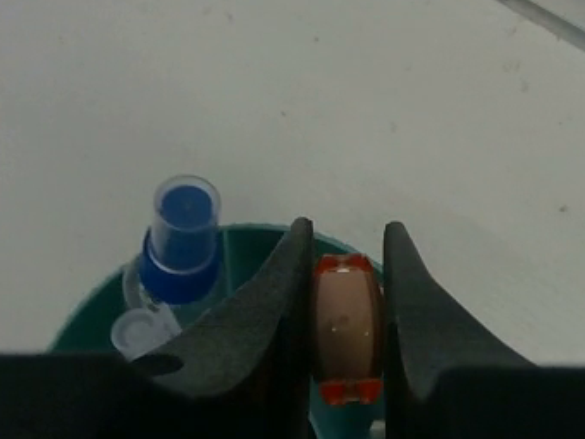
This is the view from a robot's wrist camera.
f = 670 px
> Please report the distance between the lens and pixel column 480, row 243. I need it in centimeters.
30.4
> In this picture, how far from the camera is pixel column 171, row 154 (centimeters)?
34.3
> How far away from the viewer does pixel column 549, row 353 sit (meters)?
0.289
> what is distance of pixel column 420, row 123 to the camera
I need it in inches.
12.6
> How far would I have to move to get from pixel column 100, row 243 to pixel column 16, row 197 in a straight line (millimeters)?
53
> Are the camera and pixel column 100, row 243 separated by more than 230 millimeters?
yes
